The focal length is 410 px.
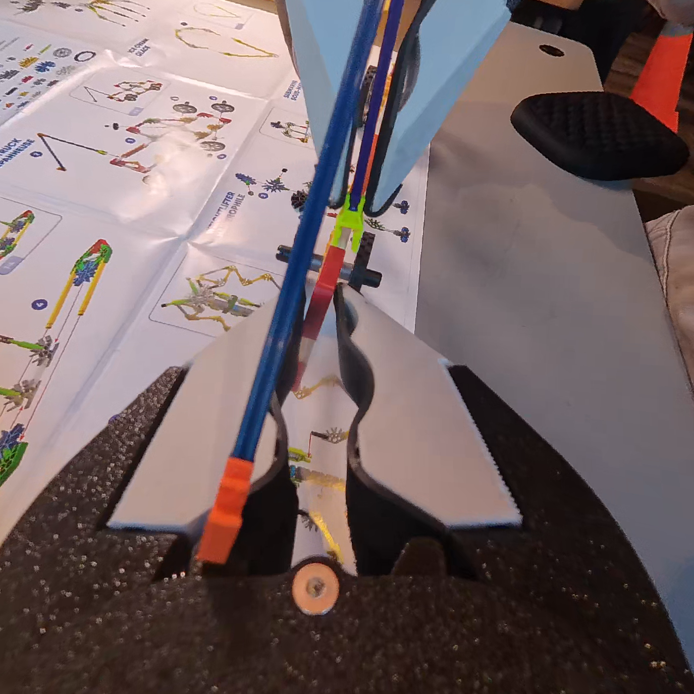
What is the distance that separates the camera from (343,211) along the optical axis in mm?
134

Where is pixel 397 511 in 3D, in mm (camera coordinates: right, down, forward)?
(8, 27, 69)

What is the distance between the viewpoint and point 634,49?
10.169 ft

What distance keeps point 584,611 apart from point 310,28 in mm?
138

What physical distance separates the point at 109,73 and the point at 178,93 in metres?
0.058

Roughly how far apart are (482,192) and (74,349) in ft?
1.005

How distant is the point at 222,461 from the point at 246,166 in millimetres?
268

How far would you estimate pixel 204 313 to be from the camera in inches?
8.33

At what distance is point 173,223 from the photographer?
242 millimetres

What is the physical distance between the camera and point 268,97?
1.138 feet

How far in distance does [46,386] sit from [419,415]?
0.562ft

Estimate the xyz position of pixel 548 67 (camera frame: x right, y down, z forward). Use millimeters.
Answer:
(258, -361, 523)

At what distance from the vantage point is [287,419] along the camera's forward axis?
190mm

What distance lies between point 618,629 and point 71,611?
71 millimetres

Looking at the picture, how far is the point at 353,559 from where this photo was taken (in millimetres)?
163

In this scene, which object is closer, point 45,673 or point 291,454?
point 45,673

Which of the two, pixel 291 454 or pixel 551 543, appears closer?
pixel 551 543

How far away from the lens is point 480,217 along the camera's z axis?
1.020 ft

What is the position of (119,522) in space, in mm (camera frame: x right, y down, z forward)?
(-36, 27, 63)

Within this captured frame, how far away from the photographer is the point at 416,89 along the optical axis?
0.114 metres
